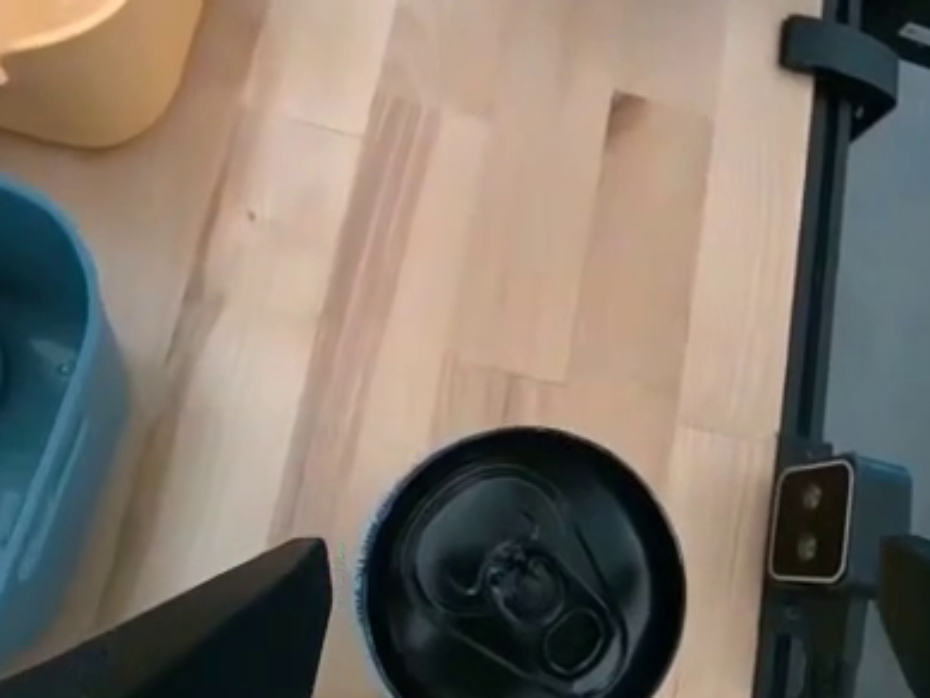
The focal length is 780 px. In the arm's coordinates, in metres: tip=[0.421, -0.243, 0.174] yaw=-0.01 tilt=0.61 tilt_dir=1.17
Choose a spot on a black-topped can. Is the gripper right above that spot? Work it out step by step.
Black-topped can: at (522, 565)
Going straight down, the gripper lands at: (569, 578)
Error right in the image ≈ -0.008 m
Error up in the image ≈ 0.002 m
Image right, in the arm's axes = (cos(yaw), sin(yaw)) = (cos(-0.01), sin(-0.01)) = (1.000, -0.010)
Image up, in the arm's axes = (-sin(yaw), cos(yaw)) = (0.010, 1.000)
Move = error right × image right + error up × image up = -0.008 × (1.000, -0.010) + 0.002 × (0.010, 1.000) = (-0.008, 0.002) m
Goal = tip + move = (0.421, -0.243) + (-0.008, 0.002) = (0.413, -0.241) m
Length of the move = √((-0.008)² + 0.002²) = 0.008 m
Lined up (within 0.02 m)? 0.008 < 0.02, so yes
